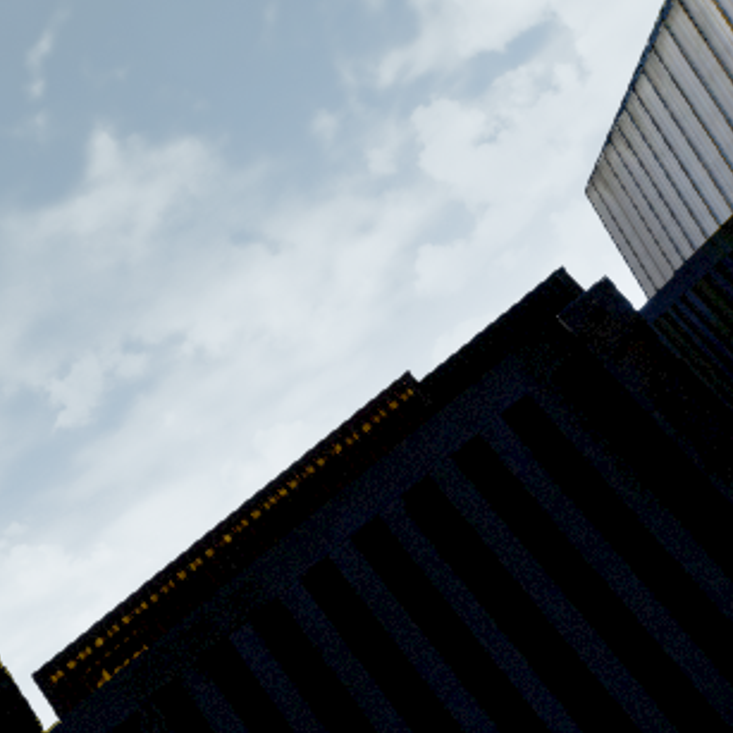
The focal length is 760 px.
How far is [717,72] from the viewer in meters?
27.5

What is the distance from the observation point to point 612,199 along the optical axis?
4038 cm

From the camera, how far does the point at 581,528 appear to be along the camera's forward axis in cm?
341

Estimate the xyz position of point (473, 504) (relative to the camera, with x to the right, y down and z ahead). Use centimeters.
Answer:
(48, 64, 347)

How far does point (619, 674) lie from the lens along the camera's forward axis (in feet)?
10.7

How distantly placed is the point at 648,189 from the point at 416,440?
1418 inches

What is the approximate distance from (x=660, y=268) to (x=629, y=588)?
38.3 meters

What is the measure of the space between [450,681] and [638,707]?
0.80 meters

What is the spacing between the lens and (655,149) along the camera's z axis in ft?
111

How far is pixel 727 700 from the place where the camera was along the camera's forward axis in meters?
3.22

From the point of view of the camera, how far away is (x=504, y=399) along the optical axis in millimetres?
3544

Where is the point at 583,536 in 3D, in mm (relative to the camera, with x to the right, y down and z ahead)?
(959, 767, 3404)

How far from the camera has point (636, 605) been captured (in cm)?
333

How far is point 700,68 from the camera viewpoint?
28.2m

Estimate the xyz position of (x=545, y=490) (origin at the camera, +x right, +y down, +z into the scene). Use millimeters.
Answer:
(802, 574, 3458)
